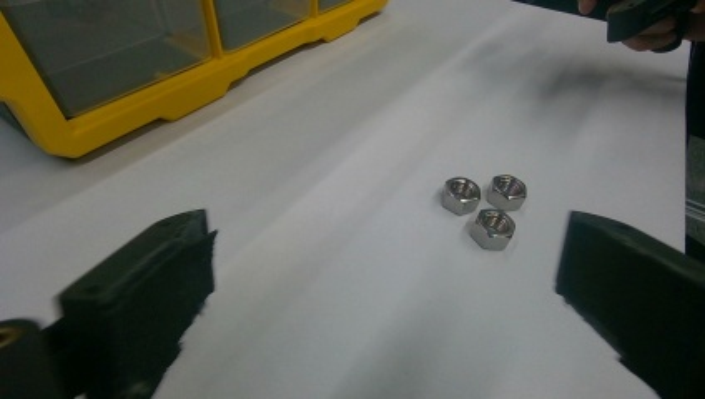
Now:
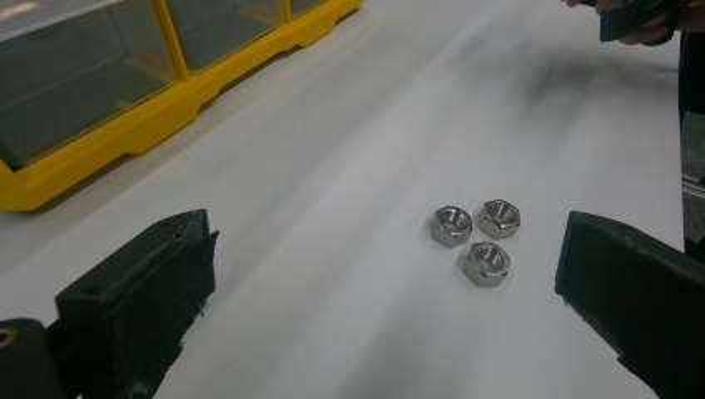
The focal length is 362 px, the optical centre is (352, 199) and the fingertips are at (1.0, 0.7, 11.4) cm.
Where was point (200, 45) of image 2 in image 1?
[234, 30]
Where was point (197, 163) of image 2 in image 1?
[224, 131]
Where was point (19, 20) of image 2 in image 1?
out of view
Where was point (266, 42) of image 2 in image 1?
[294, 32]
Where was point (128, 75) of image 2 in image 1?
[167, 50]
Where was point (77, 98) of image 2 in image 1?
[122, 63]
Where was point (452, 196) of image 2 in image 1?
[462, 170]
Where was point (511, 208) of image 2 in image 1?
[518, 183]
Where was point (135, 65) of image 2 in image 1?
[174, 43]
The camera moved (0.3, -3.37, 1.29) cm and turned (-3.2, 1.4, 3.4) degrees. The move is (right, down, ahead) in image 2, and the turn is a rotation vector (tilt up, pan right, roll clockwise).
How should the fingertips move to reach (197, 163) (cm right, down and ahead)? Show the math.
Same point in image 1: (224, 131)
Lens distortion: small
With the camera's turn undone = (224, 131) rotated by (3.2, -1.4, -3.4) degrees = (208, 117)
Shift in y = 117 - 163 = -46 px
Pixels from centre = 117 - 199 = -82 px
Depth = (focal length × move down - pixels from centre × move ahead) / shift = (362 × (-3.37) - (-82) × 1.29) / (-46) = (-1219.94 - (-105.78)) / (-46) = -1114.16 / (-46) = 24.2 cm
Right of the camera = (x - centre x) × depth / focal length = (197 - 352) × 24.2 / 362 = -10.4 cm
Down from the camera = (y - centre y) × depth / focal length = (163 - 199) × 24.2 / 362 = -2.4 cm
From the fingertips = (right, down, depth) - fingertips = (-10.4, -2.4, 24.2) - (1.0, 0.7, 11.4) = (-11.4, -3.1, 12.8) cm
Between the fingers? no
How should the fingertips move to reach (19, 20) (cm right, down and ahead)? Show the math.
Same point in image 1: out of view, so can't triangulate
Estimated depth ≈ 16.8 cm
Right of the camera ≈ -15.6 cm
Down from the camera ≈ -8.4 cm
From the fingertips = (right, down, depth) - fingertips = (-15.6, -8.4, 16.8) - (1.0, 0.7, 11.4) = (-16.6, -9.1, 5.4) cm
Between the fingers? no
